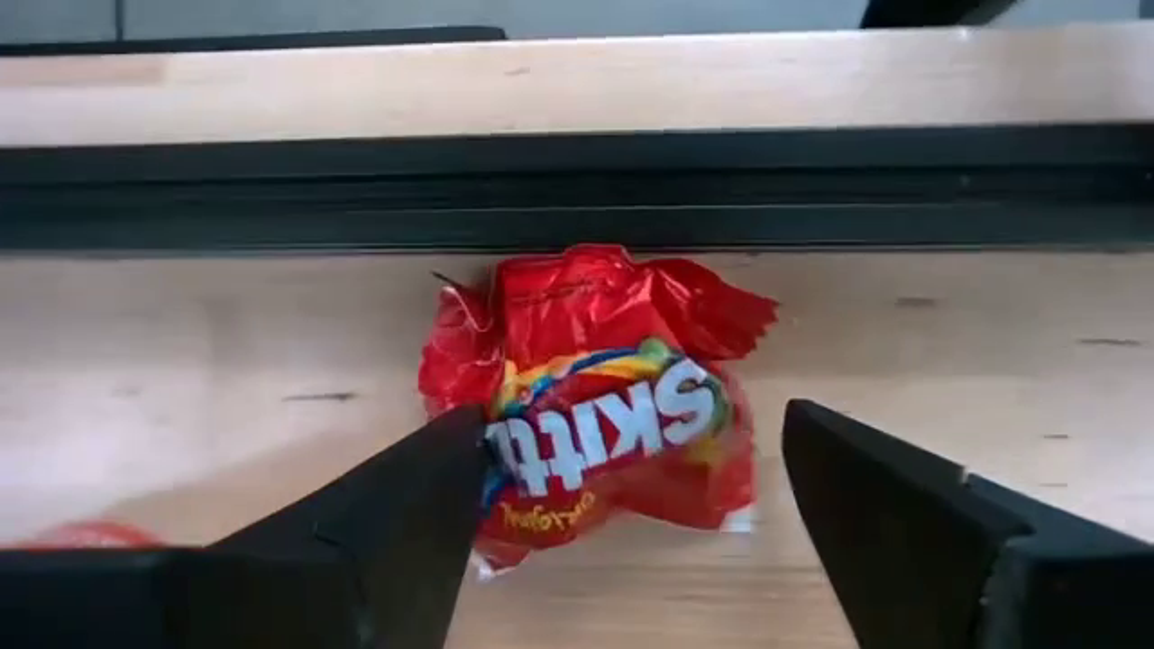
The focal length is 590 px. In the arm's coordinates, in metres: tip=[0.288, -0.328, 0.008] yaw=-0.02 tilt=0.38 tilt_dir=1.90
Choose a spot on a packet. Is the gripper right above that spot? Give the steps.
Packet: pixel (586, 341)
Spot straight below the gripper: (644, 424)
Offset right in the image ~ -0.010 m
Offset up in the image ~ 0.016 m
Image right, in the arm's axes = (cos(yaw), sin(yaw)) = (cos(-0.02), sin(-0.02)) = (1.000, -0.020)
Image up, in the arm's axes = (-sin(yaw), cos(yaw)) = (0.020, 1.000)
Move = offset right * image right + offset up * image up = -0.010 * (1.000, -0.020) + 0.016 * (0.020, 1.000) = (-0.010, 0.016) m
Target = tip + move = (0.288, -0.328) + (-0.010, 0.016) = (0.278, -0.312) m
Distance to move = sqrt((-0.010)**2 + 0.016**2) = 0.019 m
Lined up (within 0.02 m)? 0.019 < 0.02, so yes
